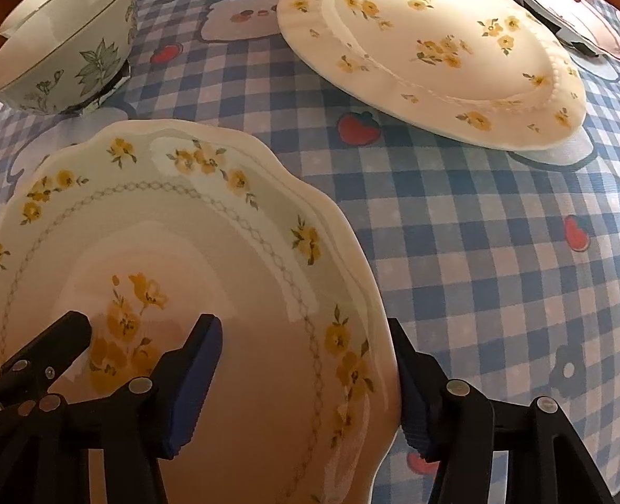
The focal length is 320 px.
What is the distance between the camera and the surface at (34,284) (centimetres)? 12.0 cm
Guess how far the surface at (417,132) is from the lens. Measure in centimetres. 15.7 cm
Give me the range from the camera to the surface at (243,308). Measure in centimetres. 11.8 cm
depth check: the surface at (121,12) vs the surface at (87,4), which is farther the surface at (87,4)
